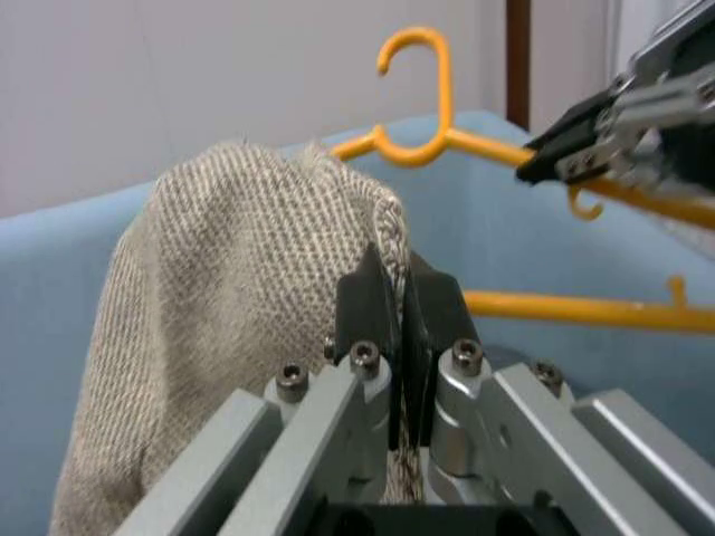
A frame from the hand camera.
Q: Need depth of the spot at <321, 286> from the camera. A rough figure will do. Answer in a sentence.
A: Seen from the camera, the spot at <321, 286> lies at a depth of 15 centimetres.
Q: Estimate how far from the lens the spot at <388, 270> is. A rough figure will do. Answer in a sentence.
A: The spot at <388, 270> lies at roughly 13 centimetres from the camera.
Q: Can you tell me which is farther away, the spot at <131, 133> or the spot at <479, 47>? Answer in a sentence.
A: Ranking the spot at <131, 133> and the spot at <479, 47> by depth, the farther comes out as the spot at <479, 47>.
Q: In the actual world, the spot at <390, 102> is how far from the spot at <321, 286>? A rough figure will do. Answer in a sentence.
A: The 3D distance between the spot at <390, 102> and the spot at <321, 286> comes to 68 centimetres.
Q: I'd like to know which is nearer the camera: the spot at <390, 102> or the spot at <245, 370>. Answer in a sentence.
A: Of the spot at <245, 370> and the spot at <390, 102>, the one nearer the lens is the spot at <245, 370>.
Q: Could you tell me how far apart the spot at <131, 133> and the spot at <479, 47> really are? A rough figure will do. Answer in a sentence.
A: Going straight from the spot at <131, 133> to the spot at <479, 47> covers 72 centimetres.
